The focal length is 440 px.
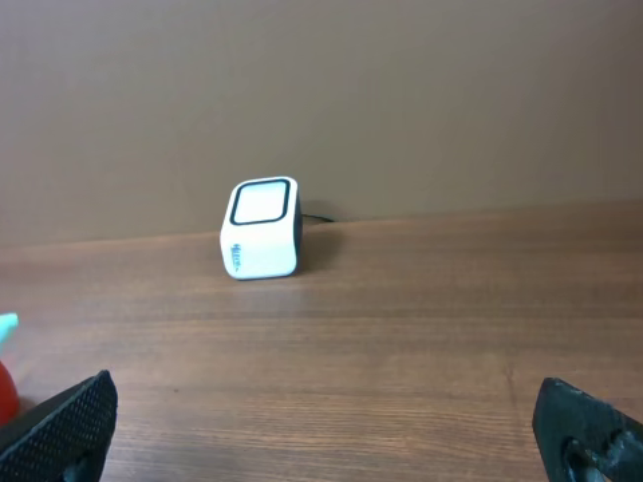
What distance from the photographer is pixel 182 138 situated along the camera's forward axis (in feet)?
2.029

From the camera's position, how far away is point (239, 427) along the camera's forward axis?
1.072 ft

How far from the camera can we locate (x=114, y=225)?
2.326ft

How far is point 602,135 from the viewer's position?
20.78 inches

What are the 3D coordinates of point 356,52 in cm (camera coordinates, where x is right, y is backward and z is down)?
(4.3, -52.8, -23.0)

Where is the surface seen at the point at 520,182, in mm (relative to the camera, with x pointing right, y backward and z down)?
(264, -572, -77)

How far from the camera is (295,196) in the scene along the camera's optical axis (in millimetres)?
542

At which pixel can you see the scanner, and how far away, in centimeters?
(263,228), 50.4 centimeters

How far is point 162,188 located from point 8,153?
0.253 meters

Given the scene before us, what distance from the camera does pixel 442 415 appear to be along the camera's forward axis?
307 millimetres

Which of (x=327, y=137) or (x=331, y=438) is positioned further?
(x=327, y=137)

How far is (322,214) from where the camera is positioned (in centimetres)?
64.2

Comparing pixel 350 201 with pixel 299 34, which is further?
pixel 350 201

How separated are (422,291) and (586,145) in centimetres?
29.8

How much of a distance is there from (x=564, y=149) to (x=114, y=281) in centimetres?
60.9

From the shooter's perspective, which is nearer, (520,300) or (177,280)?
(520,300)

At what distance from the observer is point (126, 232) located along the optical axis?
711mm

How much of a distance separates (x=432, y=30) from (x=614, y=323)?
0.365m
